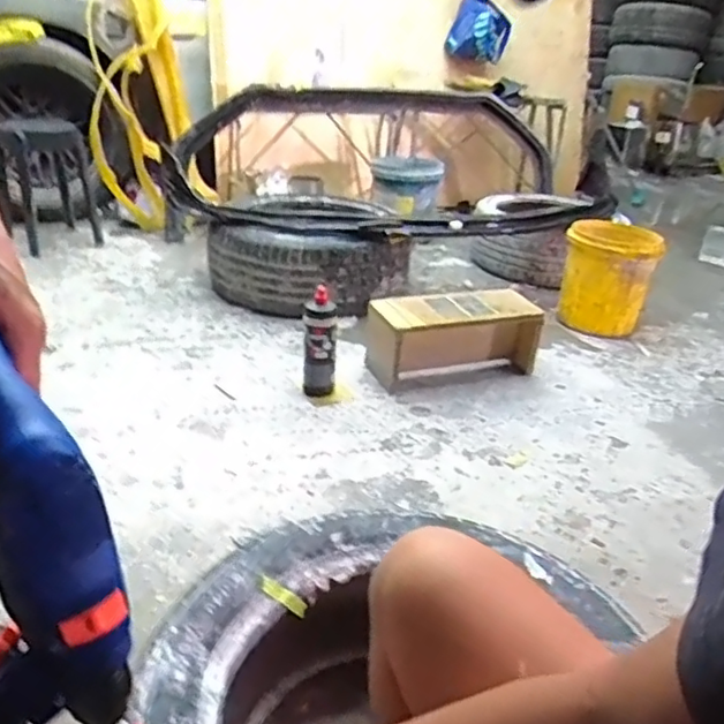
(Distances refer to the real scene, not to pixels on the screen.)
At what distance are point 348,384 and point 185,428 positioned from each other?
0.445 meters

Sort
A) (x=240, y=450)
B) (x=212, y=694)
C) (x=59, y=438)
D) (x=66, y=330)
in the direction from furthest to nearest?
(x=66, y=330)
(x=240, y=450)
(x=212, y=694)
(x=59, y=438)

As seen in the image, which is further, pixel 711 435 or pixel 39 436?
pixel 711 435

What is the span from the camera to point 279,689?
2.982ft

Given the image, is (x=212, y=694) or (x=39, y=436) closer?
(x=39, y=436)

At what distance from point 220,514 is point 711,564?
1096 millimetres

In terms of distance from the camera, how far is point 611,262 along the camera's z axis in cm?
211.9

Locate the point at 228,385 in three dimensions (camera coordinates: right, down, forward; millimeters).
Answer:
(-342, 61, 1748)

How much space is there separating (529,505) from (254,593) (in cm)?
72.8

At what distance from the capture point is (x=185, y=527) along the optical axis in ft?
4.124

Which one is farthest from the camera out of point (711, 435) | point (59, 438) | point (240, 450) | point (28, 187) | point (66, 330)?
point (28, 187)

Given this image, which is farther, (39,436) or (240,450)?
(240,450)

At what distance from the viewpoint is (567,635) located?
19.22 inches

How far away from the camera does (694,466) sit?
155.7cm

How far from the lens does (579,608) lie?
835 millimetres

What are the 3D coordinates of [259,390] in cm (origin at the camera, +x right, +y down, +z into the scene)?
(-25.8, 7.2, 172.5)

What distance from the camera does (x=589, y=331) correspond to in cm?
229.8

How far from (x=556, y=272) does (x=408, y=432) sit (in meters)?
1.228

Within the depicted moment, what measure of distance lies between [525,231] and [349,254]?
735 mm

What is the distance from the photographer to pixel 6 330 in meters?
0.405

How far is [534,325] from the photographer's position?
1867 mm

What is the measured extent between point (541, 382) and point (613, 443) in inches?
12.48

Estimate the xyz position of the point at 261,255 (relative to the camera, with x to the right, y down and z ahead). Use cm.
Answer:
(-30.8, -32.5, 207.6)
